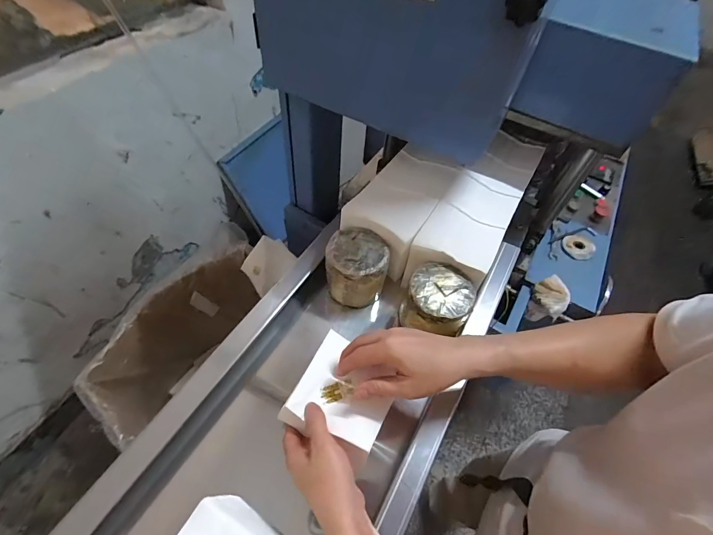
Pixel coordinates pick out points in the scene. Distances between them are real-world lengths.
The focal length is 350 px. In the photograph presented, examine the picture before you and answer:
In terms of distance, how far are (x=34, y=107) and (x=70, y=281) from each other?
0.494 metres

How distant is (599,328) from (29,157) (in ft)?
3.850

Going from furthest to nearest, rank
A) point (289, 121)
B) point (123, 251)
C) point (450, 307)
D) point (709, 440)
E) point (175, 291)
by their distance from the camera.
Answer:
1. point (123, 251)
2. point (175, 291)
3. point (289, 121)
4. point (450, 307)
5. point (709, 440)

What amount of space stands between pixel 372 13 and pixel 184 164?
3.104 feet

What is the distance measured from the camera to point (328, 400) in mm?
430

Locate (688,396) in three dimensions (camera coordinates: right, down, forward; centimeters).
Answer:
(27.3, 10.6, 29.0)

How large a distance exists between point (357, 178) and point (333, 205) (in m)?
0.118

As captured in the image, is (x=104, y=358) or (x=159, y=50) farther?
(x=159, y=50)

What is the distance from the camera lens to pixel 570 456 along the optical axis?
0.417 meters

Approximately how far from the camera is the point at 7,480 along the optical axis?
1141 millimetres

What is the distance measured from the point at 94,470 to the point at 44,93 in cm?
122.6

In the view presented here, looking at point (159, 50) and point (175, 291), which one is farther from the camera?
point (159, 50)

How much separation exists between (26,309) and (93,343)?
0.267 metres

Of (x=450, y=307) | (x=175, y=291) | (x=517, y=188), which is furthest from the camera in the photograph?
(x=175, y=291)

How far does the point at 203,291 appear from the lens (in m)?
0.835

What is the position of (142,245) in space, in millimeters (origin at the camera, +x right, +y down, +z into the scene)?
(-733, -75, 1214)

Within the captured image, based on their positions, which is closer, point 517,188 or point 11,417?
point 517,188

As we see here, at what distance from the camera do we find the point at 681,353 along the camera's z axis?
32.3 cm

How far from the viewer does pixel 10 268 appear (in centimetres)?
89.3

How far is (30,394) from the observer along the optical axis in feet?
3.533

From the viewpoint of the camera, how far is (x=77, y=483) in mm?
1223

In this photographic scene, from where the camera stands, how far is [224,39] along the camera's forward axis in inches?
43.79

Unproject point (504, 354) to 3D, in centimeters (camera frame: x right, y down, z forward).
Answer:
(15.8, 9.3, 37.7)
